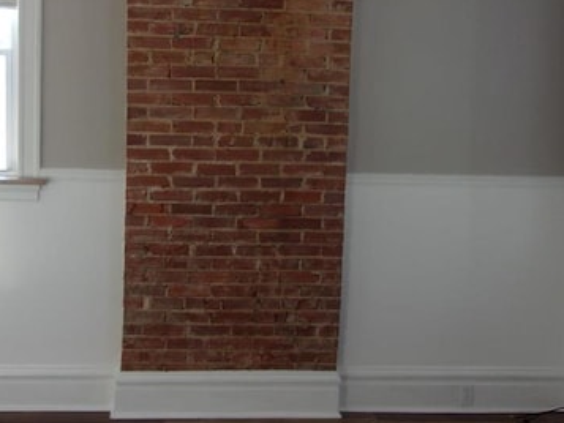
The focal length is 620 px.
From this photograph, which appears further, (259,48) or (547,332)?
(547,332)

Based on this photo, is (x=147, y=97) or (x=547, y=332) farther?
(x=547, y=332)

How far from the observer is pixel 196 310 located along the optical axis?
9.80 ft

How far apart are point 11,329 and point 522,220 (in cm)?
253

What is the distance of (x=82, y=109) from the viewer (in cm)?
282

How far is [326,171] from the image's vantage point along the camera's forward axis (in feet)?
9.69

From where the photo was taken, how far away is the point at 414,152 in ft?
10.1

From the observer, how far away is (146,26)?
8.87ft

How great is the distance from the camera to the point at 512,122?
3111 millimetres

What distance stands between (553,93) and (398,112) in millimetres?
756

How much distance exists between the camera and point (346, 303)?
3.15 metres

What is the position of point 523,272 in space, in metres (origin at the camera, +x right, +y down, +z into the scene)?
(1.18, 0.29, 3.25)

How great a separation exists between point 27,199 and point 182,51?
1.01 metres

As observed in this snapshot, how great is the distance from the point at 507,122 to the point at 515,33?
0.42m

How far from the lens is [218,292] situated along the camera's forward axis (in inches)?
118

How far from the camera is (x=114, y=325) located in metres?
3.01

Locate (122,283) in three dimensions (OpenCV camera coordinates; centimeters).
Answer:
(-76, 34, 297)

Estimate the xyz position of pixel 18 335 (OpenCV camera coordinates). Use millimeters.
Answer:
(-1264, 591, 2955)

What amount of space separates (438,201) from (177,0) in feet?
5.17

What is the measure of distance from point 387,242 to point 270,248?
59 centimetres
